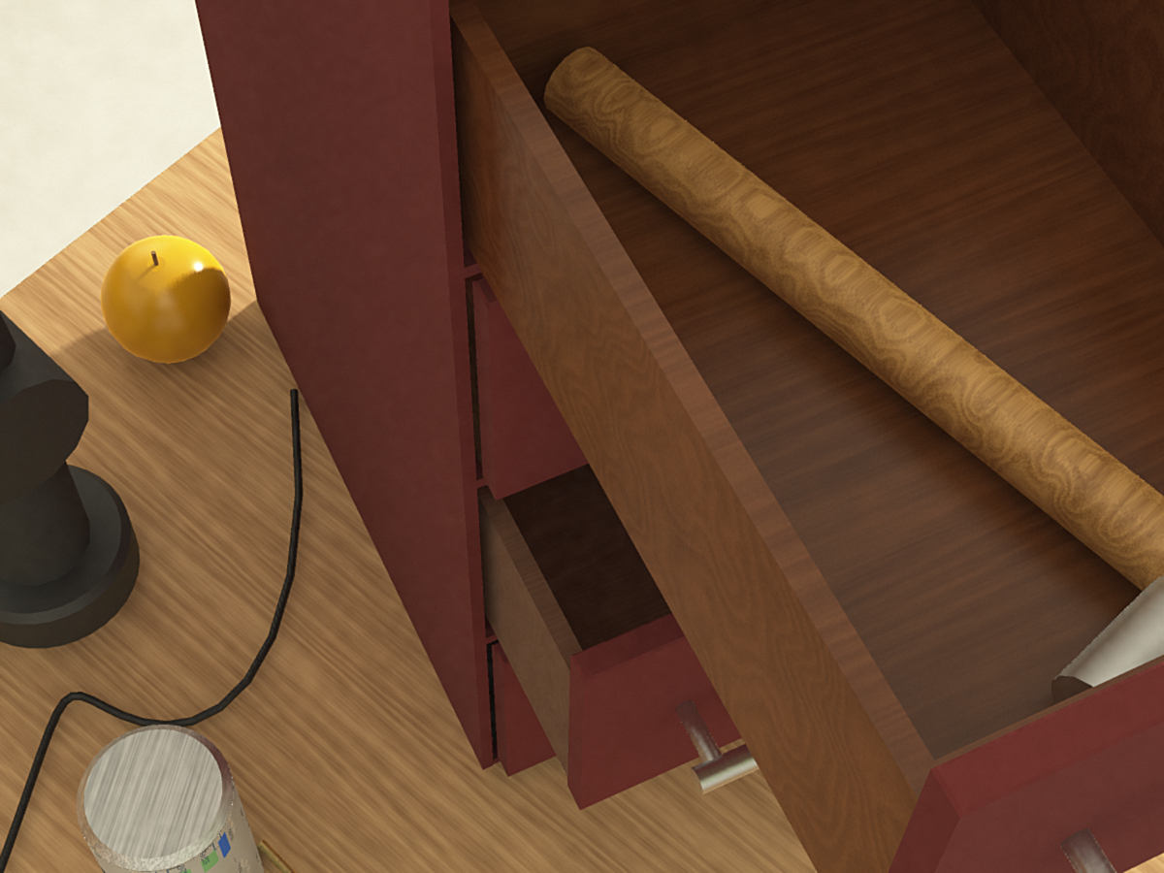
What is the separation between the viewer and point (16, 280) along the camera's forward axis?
2.250m

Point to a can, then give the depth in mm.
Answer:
[164,806], 854 mm

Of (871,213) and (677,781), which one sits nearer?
(871,213)

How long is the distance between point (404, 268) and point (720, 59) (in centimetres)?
13.1

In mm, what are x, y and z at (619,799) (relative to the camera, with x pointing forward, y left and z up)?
(988, -18, -177)

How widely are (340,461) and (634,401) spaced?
538 millimetres

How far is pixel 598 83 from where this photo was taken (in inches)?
25.79

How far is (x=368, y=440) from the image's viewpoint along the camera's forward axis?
94.4 centimetres

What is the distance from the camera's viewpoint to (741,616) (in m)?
0.523

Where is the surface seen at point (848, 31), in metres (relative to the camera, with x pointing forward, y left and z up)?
(0.703, -0.092, 0.140)

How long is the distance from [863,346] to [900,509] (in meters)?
0.051

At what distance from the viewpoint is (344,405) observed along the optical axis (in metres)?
0.972

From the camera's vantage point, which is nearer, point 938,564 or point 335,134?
point 938,564

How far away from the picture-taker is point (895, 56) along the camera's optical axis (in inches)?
27.44

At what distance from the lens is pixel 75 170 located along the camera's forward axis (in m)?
2.334

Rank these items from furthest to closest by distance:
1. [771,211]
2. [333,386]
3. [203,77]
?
[203,77] → [333,386] → [771,211]

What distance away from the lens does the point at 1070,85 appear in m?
0.671

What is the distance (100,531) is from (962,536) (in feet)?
1.816
